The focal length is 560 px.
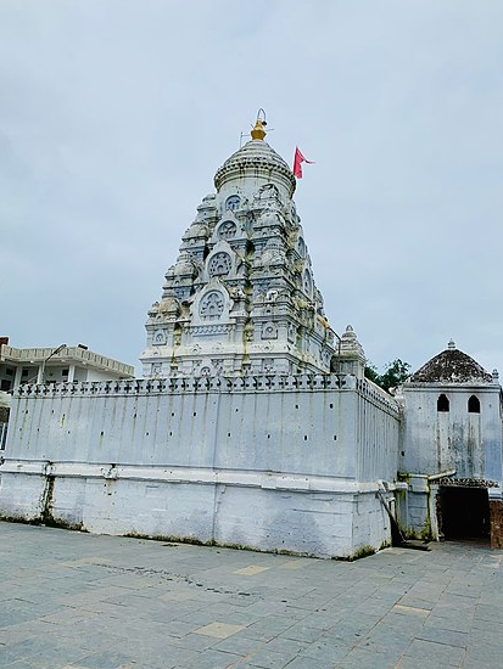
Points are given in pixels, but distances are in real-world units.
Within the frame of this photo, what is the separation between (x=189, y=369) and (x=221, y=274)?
5051 millimetres

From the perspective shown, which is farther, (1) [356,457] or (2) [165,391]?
(2) [165,391]

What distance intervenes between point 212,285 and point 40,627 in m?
20.7

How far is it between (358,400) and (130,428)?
23.5 ft

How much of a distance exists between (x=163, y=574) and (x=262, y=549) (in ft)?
14.5

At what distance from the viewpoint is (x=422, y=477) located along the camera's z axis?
63.5 ft

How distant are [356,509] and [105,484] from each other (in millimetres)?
7738

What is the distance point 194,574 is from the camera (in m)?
10.8

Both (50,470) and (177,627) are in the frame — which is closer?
(177,627)

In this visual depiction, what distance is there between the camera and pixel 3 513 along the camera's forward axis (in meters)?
18.5

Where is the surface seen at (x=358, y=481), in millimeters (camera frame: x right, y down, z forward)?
(2705, 3703, 14101)

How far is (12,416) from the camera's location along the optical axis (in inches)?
773

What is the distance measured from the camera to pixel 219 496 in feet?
50.2

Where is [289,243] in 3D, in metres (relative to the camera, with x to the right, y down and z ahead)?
(1.93, -4.63, 28.55)

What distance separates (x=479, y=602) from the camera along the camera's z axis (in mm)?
9541

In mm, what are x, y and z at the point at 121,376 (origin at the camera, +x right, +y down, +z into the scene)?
(-12425, 4000, 53166)

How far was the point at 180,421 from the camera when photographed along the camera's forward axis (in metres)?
16.6

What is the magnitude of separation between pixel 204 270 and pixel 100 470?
1362 centimetres

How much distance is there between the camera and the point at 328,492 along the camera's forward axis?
13916 mm

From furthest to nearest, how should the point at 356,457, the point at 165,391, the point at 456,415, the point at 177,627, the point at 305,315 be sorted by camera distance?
the point at 305,315 → the point at 456,415 → the point at 165,391 → the point at 356,457 → the point at 177,627

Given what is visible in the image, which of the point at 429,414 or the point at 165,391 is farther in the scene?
the point at 429,414

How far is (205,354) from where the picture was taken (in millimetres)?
25751

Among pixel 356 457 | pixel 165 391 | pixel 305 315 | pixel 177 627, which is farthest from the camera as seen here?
pixel 305 315
